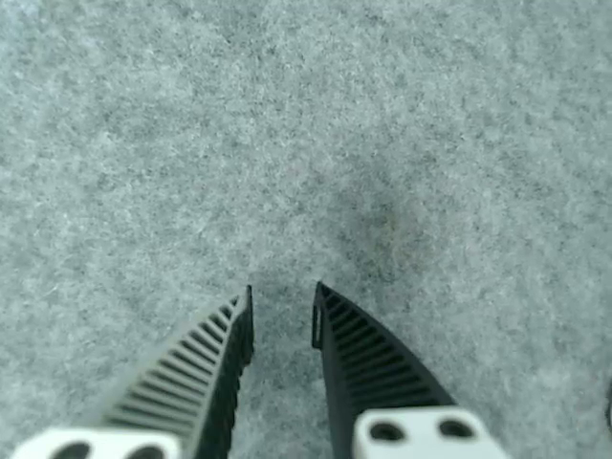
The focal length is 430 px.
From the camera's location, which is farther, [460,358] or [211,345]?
[460,358]

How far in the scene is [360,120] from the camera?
0.507ft

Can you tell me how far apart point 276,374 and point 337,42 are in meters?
0.116

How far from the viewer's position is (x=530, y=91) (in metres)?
0.166

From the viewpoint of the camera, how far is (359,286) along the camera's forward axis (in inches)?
5.93

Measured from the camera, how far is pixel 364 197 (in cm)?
15.3

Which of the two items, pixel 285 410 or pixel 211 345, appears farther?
pixel 285 410

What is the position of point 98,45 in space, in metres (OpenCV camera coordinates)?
(-0.061, -0.056, 0.136)

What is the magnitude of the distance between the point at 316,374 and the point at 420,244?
0.190 ft

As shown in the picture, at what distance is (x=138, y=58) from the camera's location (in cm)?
13.9

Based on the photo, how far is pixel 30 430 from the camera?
12.5 cm

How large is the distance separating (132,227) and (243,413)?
68mm

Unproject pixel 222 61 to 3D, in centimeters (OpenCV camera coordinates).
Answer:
(-2.4, -5.4, 14.5)

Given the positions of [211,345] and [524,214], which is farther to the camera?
[524,214]

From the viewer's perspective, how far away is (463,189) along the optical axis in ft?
0.524

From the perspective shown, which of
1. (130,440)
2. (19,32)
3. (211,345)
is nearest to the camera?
(130,440)

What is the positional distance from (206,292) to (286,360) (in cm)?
3.5

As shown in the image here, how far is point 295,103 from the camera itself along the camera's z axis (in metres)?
0.150

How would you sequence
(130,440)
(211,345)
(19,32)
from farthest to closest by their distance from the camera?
(19,32)
(211,345)
(130,440)

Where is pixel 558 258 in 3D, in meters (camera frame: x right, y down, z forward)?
(0.100, 0.013, 0.166)

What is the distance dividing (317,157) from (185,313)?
6.8 centimetres

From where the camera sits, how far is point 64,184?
13.2 centimetres

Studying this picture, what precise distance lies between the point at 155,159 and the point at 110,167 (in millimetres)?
14
